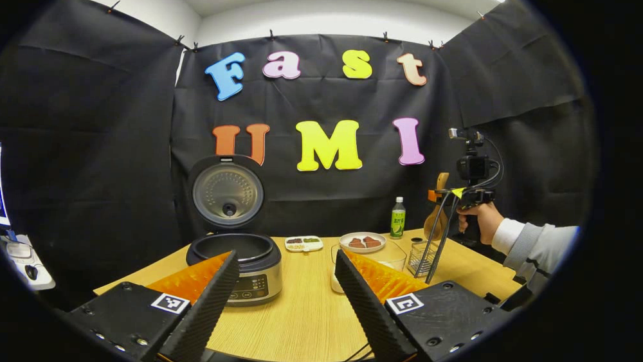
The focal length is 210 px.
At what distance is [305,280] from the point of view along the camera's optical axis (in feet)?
1.74

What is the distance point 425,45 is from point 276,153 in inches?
57.38

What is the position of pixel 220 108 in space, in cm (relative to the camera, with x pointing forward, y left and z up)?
(100.1, 57.4, 46.6)

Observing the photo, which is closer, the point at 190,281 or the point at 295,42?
the point at 190,281

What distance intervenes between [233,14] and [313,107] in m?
1.78

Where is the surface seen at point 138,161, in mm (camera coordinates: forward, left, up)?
(710, 900, 91)

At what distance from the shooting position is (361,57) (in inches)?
41.43

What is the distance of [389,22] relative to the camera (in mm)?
1100

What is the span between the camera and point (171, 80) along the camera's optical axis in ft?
2.77

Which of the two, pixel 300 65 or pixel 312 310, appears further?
pixel 300 65

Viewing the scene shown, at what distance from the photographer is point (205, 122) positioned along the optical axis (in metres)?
0.99

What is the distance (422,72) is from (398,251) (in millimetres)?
1240

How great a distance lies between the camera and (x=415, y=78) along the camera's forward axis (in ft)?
3.55

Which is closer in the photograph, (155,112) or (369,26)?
(155,112)

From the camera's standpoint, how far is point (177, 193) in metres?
0.96

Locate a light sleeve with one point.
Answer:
[533, 245]

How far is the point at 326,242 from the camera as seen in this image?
869 mm

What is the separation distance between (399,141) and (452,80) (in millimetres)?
729
